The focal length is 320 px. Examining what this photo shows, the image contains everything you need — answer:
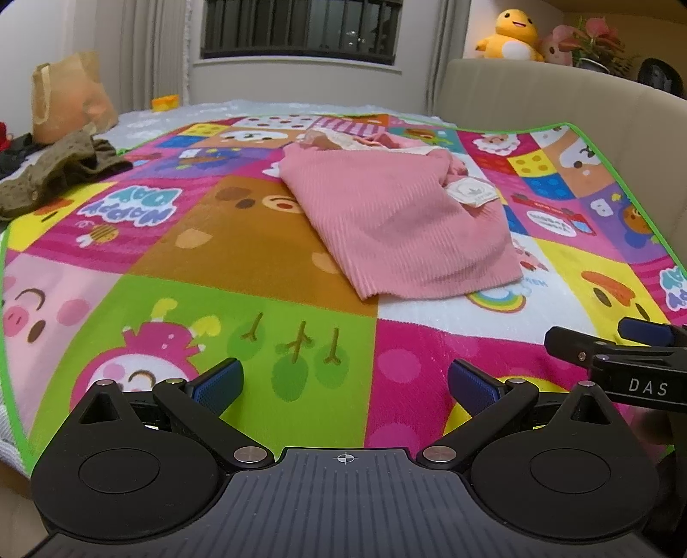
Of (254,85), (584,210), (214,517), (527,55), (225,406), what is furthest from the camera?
(254,85)

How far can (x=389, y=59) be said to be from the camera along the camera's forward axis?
6.071 feet

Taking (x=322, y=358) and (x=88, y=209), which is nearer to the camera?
(x=322, y=358)

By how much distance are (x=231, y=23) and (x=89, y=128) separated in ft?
5.277

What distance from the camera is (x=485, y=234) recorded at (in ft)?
0.845

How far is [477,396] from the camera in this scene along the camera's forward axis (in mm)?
107

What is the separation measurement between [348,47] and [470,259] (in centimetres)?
233.5

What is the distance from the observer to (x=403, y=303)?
0.697 ft

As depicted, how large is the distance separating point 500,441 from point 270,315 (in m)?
0.153

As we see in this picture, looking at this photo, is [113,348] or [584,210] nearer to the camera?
[113,348]

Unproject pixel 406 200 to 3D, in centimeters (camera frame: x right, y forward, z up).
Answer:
(5.0, 24.9, 6.6)

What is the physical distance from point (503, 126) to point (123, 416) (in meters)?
1.067

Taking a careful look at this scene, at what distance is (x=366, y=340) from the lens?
0.600 feet

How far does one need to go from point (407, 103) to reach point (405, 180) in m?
2.130

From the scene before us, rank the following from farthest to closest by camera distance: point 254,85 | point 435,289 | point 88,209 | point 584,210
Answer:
point 254,85, point 584,210, point 88,209, point 435,289

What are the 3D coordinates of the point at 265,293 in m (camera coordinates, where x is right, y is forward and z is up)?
(-0.051, 0.205, -0.007)

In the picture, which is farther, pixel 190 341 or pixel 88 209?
pixel 88 209

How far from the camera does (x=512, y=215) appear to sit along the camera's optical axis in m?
0.396

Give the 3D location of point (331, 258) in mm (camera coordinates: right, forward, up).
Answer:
(-10, 240, 18)

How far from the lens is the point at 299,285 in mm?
214

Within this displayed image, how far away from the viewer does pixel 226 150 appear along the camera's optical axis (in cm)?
50.3

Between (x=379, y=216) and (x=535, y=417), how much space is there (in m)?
0.192

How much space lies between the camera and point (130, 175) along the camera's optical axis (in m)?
0.387
